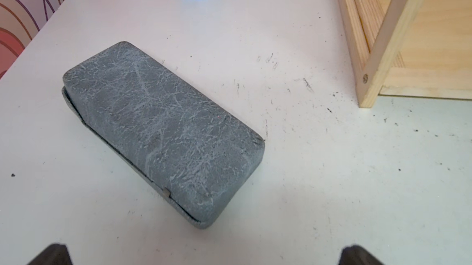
[request] depth of the grey pouch near x=196, y=153
[reply] 0.172 meters
[request] how far left or right do the fingers have to go to be in line with the grey pouch near x=196, y=153
[reply] left: 0.007 meters
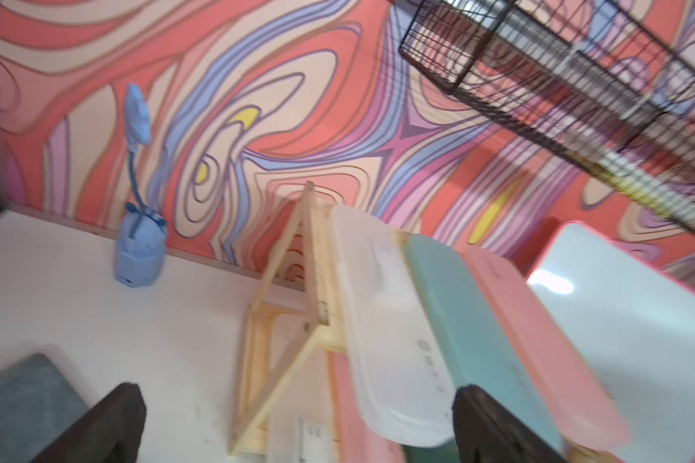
[request] depth of the wooden easel near x=316, y=248
[reply] 0.278 meters
[request] how far left or right do the fingers have to go to be in line with the wooden easel near x=316, y=248
[reply] right: 0.013 meters
